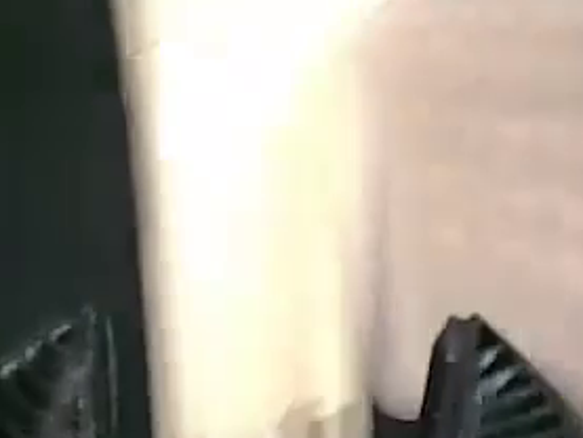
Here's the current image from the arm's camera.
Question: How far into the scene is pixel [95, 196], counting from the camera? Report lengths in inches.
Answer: ~10.4in

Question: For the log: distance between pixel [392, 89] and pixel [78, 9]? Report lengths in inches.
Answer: ~3.8in

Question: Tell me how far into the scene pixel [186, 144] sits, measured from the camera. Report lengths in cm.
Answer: ~27.2cm

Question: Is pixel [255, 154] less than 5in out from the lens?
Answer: No

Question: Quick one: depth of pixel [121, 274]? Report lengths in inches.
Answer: ~10.8in

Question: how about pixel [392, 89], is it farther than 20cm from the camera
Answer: Yes

